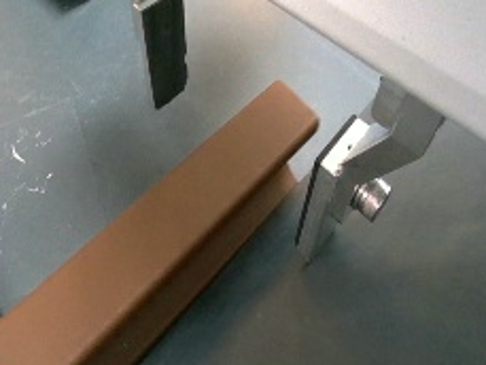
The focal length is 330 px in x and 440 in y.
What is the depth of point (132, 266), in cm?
13.0
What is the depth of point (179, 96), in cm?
22.5
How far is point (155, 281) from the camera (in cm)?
12.8
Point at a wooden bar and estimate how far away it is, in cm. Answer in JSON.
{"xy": [73, 340], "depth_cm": 11.8}
